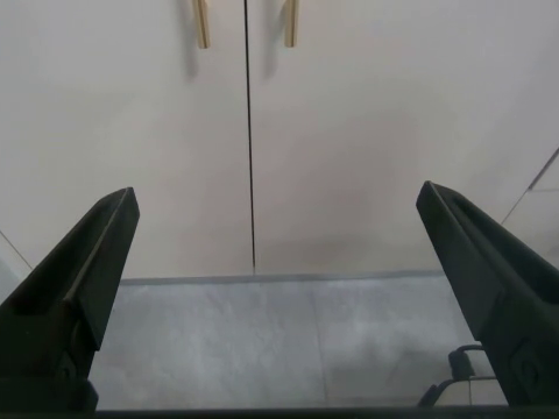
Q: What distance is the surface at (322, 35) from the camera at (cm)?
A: 36.4 cm
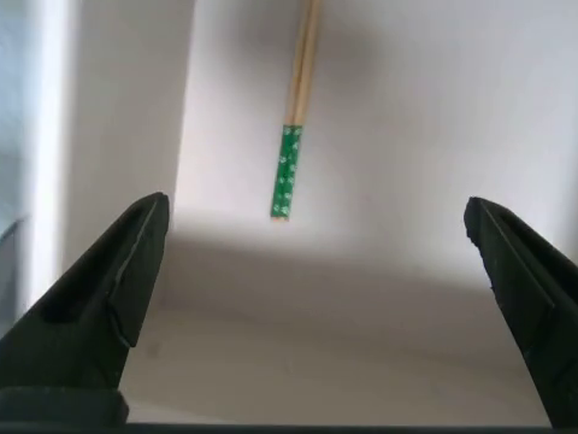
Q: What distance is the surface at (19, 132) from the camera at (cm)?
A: 70.4 cm
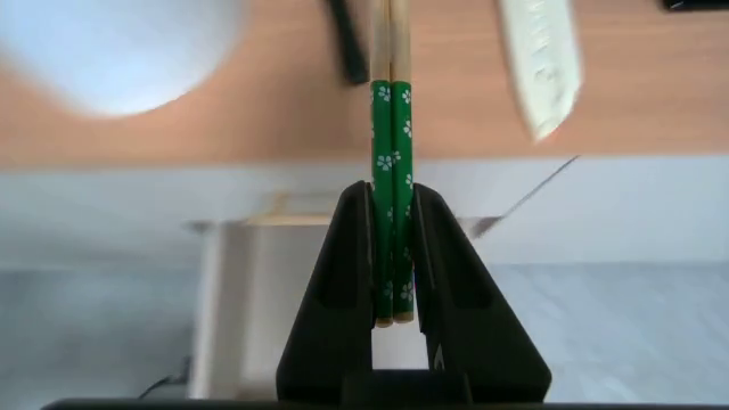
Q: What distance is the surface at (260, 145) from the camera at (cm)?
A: 25.2 cm
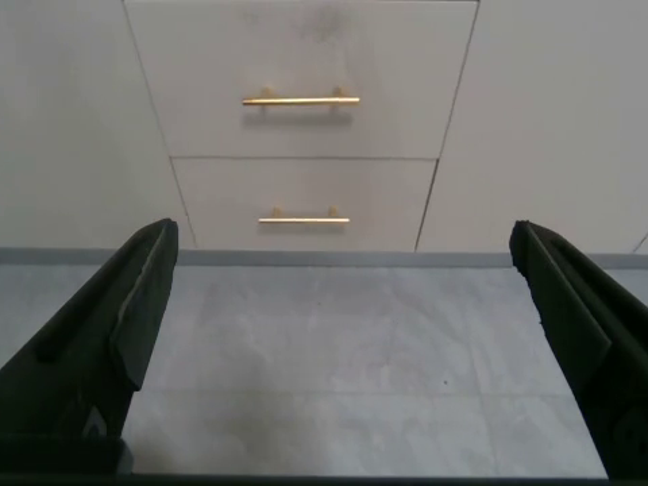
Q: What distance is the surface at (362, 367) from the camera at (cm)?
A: 77.0 cm
